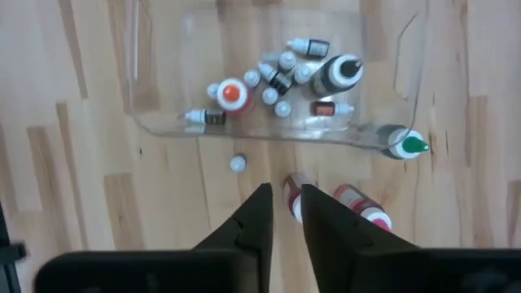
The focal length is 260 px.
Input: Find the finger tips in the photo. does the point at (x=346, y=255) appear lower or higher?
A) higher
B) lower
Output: B
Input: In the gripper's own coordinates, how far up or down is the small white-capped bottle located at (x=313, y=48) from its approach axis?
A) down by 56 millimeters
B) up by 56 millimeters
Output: B
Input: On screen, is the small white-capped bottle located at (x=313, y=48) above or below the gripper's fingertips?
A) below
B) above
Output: B
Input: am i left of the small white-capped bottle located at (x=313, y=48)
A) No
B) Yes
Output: B
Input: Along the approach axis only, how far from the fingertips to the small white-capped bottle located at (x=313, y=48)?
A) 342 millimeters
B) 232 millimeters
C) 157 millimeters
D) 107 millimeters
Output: B
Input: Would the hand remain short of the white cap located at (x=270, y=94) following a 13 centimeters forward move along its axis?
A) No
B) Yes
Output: B
